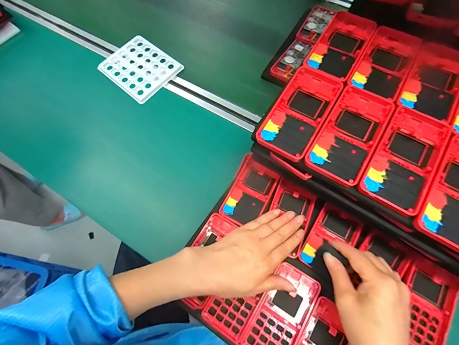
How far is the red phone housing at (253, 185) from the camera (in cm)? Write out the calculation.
Endpoints: (264, 166), (236, 223)
Real size ≈ 10.3 cm
Apparent size = √((264 - 236)² + (223 - 166)²) = 64 px
Focal length ≈ 260 px
Depth = focal length × real size / apparent size = 260 × 10.3 / 64 = 41.8 cm
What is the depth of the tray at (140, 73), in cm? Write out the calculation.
Endpoints: (118, 48), (164, 86)
Real size ≈ 13.6 cm
Apparent size = √((164 - 118)² + (86 - 48)²) = 60 px
Depth = focal length × real size / apparent size = 260 × 13.6 / 60 = 58.9 cm
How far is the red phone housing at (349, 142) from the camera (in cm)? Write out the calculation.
Endpoints: (370, 93), (326, 178)
Real size ≈ 11.3 cm
Apparent size = √((370 - 326)² + (178 - 93)²) = 96 px
Depth = focal length × real size / apparent size = 260 × 11.3 / 96 = 30.6 cm
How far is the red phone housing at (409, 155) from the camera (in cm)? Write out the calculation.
Endpoints: (427, 118), (384, 205)
Real size ≈ 11.2 cm
Apparent size = √((427 - 384)² + (205 - 118)²) = 97 px
Depth = focal length × real size / apparent size = 260 × 11.2 / 97 = 30.0 cm
